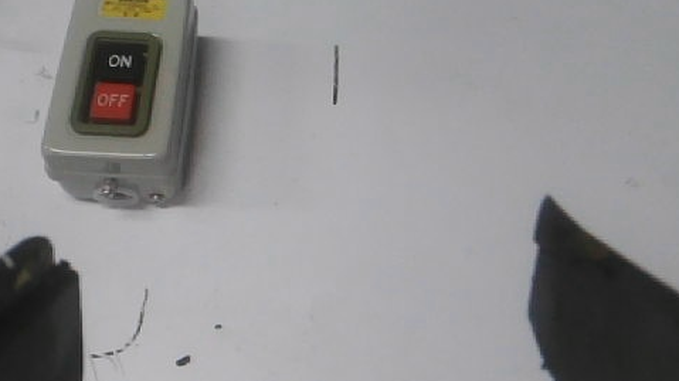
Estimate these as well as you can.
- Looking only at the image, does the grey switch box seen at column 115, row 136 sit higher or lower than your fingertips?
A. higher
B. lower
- A
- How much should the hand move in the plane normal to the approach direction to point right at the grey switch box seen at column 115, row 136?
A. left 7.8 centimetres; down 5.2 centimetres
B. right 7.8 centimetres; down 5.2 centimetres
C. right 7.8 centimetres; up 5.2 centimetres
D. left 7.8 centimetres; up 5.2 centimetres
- A
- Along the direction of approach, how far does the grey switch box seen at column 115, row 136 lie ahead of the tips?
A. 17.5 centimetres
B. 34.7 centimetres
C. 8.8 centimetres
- A
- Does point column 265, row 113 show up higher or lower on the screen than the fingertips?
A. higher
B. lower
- A
